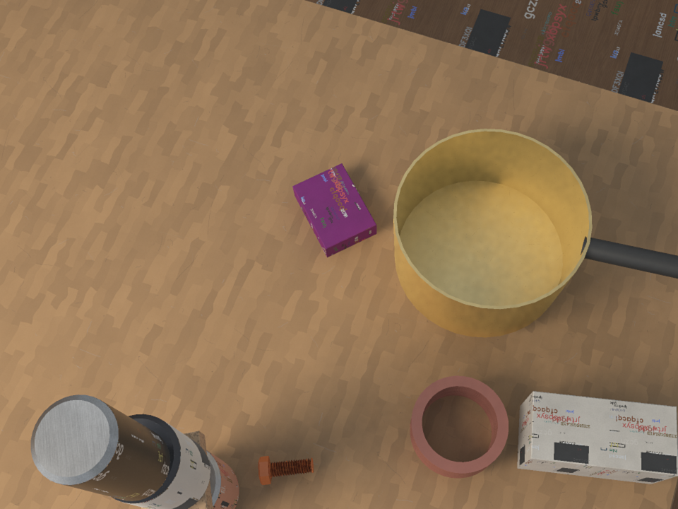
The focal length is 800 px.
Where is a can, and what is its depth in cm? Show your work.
Location: (99, 449)
Edges: (90, 491), (112, 406)
Apparent size = √((112 - 90)² + (491 - 406)²) = 88 px
Actual size ≈ 5.5 cm
Distance from the camera = focal length × actual size / apparent size = 800 × 5.5 / 88 = 50.0 cm
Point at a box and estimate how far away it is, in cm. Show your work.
Location: (335, 210)
Edges: (317, 175), (353, 244)
Apparent size = √((353 - 317)² + (244 - 175)²) = 78 px
Actual size ≈ 9.3 cm
Distance from the camera = focal length × actual size / apparent size = 800 × 9.3 / 78 = 95.4 cm
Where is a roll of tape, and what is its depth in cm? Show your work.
Location: (477, 396)
Edges: (422, 461), (493, 391)
Apparent size = √((493 - 422)² + (461 - 391)²) = 100 px
Actual size ≈ 10.2 cm
Distance from the camera = focal length × actual size / apparent size = 800 × 10.2 / 100 = 81.6 cm
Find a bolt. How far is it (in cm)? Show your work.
Location: (282, 468)
Edges: (258, 470), (313, 470)
Apparent size = 313 - 258 = 55 px
Actual size ≈ 5.6 cm
Distance from the camera = focal length × actual size / apparent size = 800 × 5.6 / 55 = 81.5 cm
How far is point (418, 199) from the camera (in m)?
0.933
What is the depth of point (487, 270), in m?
0.910
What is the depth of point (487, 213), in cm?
93.5
